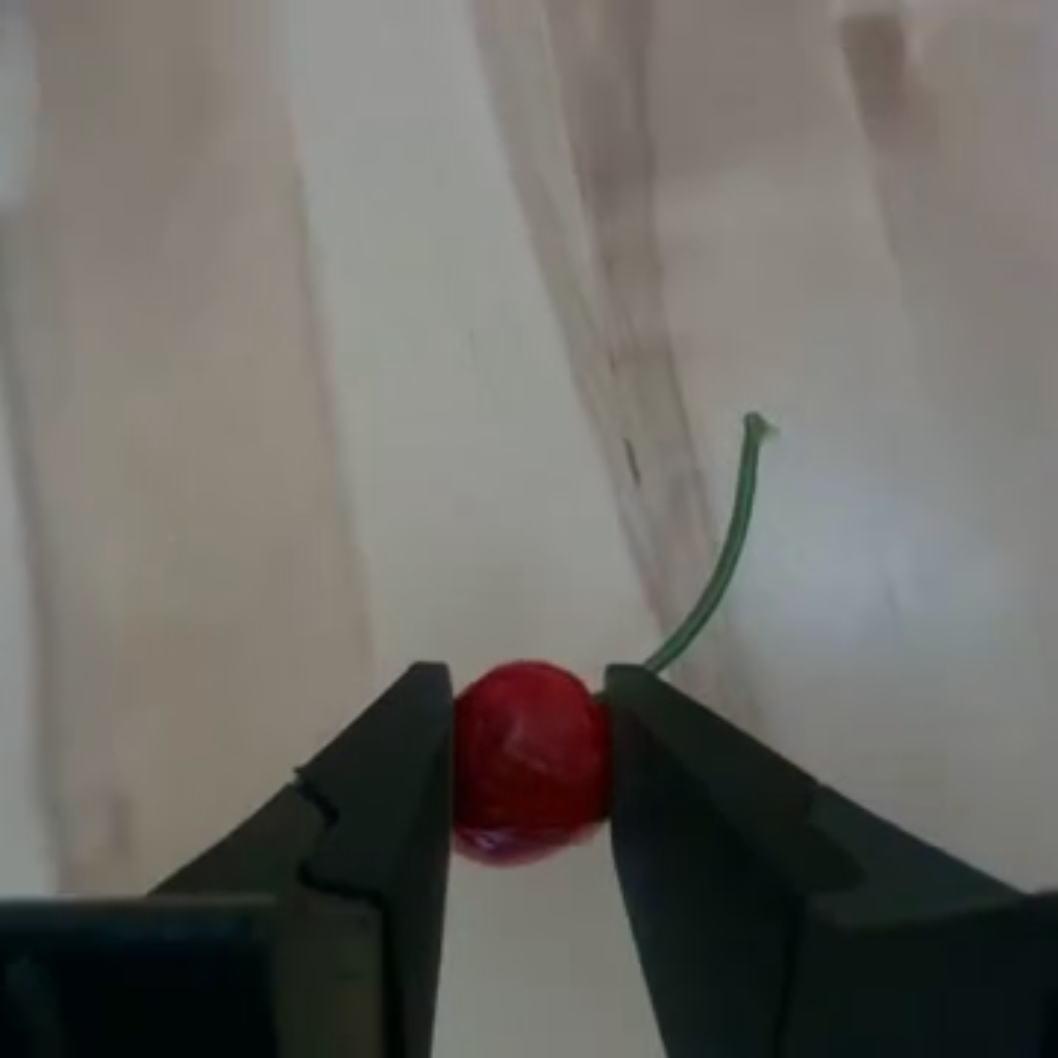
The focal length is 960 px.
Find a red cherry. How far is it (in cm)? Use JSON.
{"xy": [530, 718], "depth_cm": 10.4}
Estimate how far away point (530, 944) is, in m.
0.14
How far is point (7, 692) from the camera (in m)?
0.16
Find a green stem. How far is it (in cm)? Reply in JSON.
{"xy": [759, 427], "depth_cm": 14.5}
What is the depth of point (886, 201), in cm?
14.6
